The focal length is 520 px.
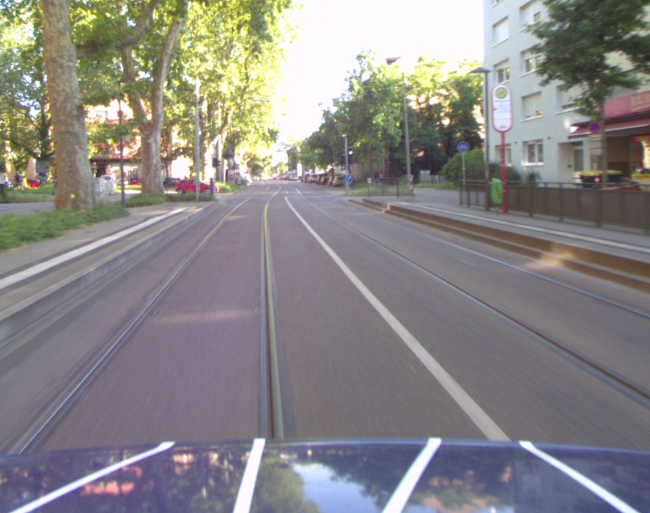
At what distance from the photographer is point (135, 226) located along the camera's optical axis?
13.7 metres

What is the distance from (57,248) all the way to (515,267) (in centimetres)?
850

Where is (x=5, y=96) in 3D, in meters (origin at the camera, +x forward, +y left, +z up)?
(57.31, 39.74, 19.59)

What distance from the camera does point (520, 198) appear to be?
1535 centimetres

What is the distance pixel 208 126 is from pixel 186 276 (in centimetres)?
4171

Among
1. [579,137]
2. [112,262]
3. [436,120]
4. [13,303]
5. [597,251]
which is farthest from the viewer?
[436,120]

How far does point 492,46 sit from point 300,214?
2387 centimetres

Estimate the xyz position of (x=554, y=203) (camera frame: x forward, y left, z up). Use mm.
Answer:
(13681, -5550, 1424)

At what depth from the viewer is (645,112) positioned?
2247 centimetres

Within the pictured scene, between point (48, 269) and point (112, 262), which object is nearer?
point (48, 269)

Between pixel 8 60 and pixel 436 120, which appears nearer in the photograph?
pixel 8 60

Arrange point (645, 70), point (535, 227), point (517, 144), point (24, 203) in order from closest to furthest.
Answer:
point (535, 227) → point (645, 70) → point (24, 203) → point (517, 144)

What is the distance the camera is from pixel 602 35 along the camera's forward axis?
19.3 metres

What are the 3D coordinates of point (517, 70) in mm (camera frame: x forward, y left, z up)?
(33477, -11986, 11970)

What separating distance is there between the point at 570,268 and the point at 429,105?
57.9m

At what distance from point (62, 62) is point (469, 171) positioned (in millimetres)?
30262

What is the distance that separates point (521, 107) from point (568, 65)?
15.4 m

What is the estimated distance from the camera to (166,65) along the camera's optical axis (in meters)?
22.4

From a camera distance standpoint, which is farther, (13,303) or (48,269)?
(48,269)

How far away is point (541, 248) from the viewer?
9638mm

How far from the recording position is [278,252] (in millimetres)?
11167

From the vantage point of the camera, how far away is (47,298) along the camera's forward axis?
565 cm

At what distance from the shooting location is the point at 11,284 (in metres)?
6.40
